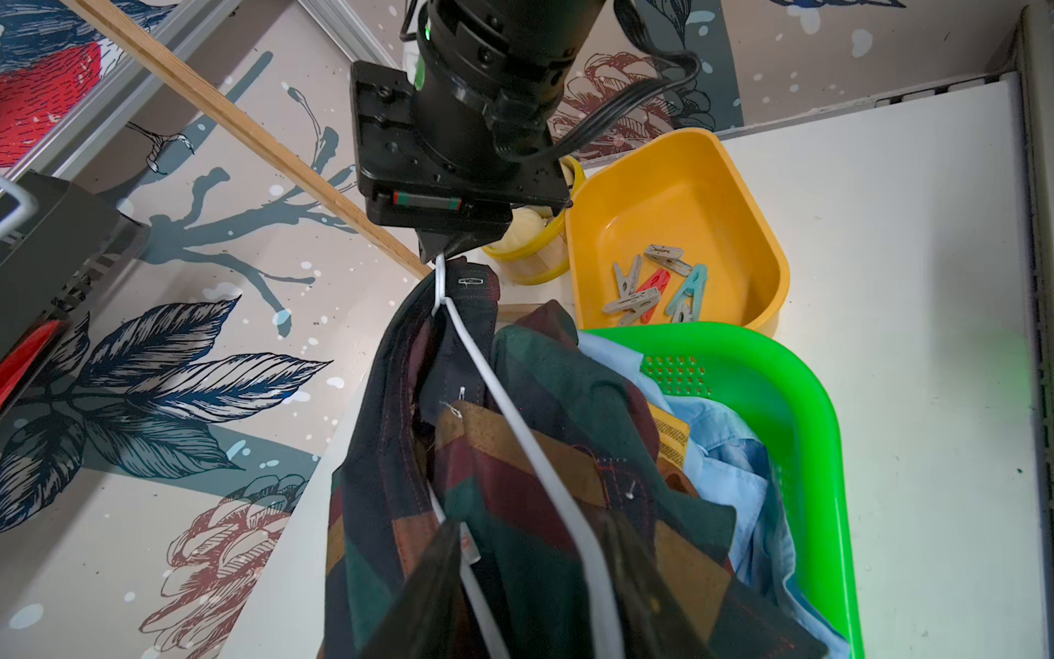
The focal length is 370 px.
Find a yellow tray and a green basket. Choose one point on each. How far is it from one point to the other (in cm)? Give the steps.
Yellow tray: pixel (683, 195), depth ≈ 42.2 cm
Green basket: pixel (797, 400), depth ≈ 19.6 cm
Gap in the image plane ≈ 17.8 cm
Depth gap = 42.2 − 19.6 = 22.6 cm
Straight-line distance = √(gap in the image plane² + depth gap²) = √(17.8² + 22.6²) = 28.8 cm
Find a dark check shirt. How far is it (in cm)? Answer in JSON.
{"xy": [394, 445], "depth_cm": 18.7}
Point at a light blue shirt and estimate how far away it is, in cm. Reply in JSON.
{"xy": [723, 469], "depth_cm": 23.6}
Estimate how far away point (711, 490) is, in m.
0.23
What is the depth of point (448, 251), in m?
0.22
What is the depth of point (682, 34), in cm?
43.1
